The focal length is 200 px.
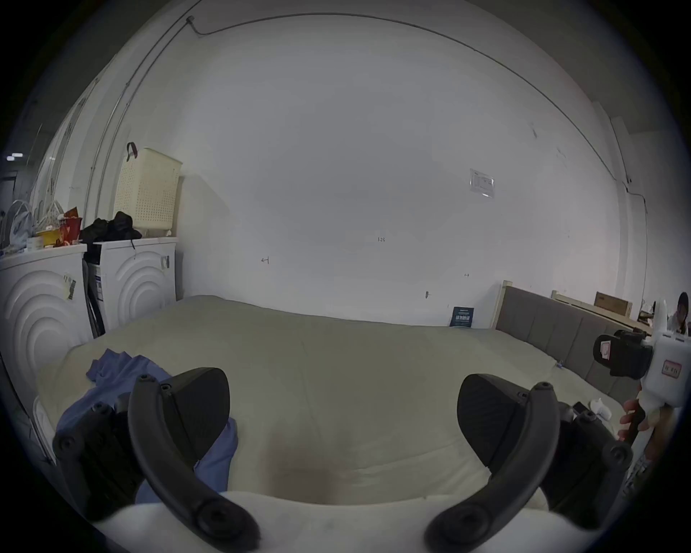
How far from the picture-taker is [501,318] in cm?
111.6

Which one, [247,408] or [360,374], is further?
[360,374]

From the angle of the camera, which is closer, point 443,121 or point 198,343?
point 198,343

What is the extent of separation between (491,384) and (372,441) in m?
0.422

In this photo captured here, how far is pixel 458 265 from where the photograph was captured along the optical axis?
3.845 feet

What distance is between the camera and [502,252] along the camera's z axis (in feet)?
3.858

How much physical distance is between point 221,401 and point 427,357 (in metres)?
0.828

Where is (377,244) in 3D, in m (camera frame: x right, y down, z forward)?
(0.178, -0.183, 1.127)

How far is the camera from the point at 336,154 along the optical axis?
1038mm

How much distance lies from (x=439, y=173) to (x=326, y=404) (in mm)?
1313

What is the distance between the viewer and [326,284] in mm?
1145

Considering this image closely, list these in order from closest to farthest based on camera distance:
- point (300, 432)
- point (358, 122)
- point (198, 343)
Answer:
point (300, 432) < point (198, 343) < point (358, 122)

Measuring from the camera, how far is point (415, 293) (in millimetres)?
1181

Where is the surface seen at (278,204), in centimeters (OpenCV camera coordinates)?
(-38.3, -41.2, 106.6)

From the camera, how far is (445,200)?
110.8 centimetres

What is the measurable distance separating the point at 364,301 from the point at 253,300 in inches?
25.95

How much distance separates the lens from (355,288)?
1156 mm

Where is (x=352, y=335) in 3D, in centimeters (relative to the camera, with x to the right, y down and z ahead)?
(3.0, 26.3, 90.7)

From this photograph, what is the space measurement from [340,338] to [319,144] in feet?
3.470

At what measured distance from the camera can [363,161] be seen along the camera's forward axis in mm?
1050

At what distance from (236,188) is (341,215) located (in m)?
0.660

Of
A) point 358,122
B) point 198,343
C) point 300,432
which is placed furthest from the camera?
point 358,122

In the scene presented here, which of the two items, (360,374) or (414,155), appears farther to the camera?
(414,155)
